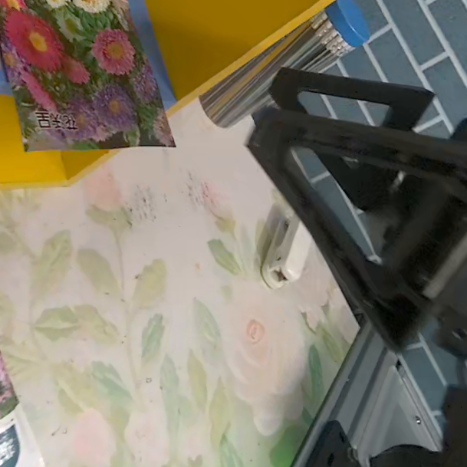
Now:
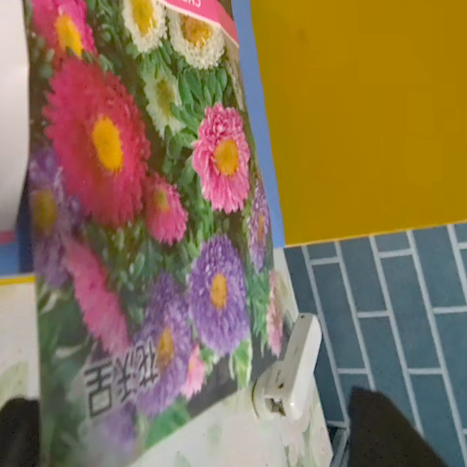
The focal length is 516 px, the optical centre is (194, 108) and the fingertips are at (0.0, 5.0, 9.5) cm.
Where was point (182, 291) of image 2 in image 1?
[89, 102]
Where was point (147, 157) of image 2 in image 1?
[62, 49]
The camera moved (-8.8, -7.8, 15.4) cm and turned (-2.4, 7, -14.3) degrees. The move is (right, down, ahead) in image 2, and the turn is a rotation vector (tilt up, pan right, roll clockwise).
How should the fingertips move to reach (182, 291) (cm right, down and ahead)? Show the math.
Match in image 1: (89, 102)
Lens distortion: small
Corrected for the turn = (89, 102) rotated by (2.4, -7, 14.3) degrees = (29, 45)
Parallax in y = 45 - 291 = -246 px
Pixels from centre = 45 - 108 = -63 px
Depth = (focal length * move down - pixels from centre * move ahead) / parallax = (516 * (-7.8) - (-63) * 15.4) / (-246) = (-4024.8 - (-970.2)) / (-246) = -3054.6 / (-246) = 12.4 cm
Right of the camera ~ -0.3 cm
Down from the camera ~ 4.1 cm
Offset = (right, down, depth) - fingertips = (-0.3, 4.1, 12.4) - (0.0, 5.0, 9.5) = (-0.3, -0.9, 2.9) cm
Is that point where the fingertips would close? no
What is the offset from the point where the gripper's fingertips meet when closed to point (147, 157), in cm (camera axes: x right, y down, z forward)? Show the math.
Match in image 1: (62, 49)
Lens distortion: small
Corrected for the turn = (62, 49) rotated by (2.4, -7, 14.3) degrees = (14, -16)
Parallax in y = -16 - 157 = -173 px
Pixels from centre = -16 - 108 = -124 px
Depth = (focal length * move down - pixels from centre * move ahead) / parallax = (516 * (-7.8) - (-124) * 15.4) / (-173) = (-4024.8 - (-1909.6)) / (-173) = -2115.2 / (-173) = 12.2 cm
Right of the camera = (x - centre x) * depth / focal length = (147 - 194) * 12.2 / 516 = -1.1 cm
Down from the camera = (y - centre y) * depth / focal length = (157 - 108) * 12.2 / 516 = 1.2 cm
Offset = (right, down, depth) - fingertips = (-1.1, 1.2, 12.2) - (0.0, 5.0, 9.5) = (-1.1, -3.8, 2.7) cm
Is that point where the fingertips would close? no
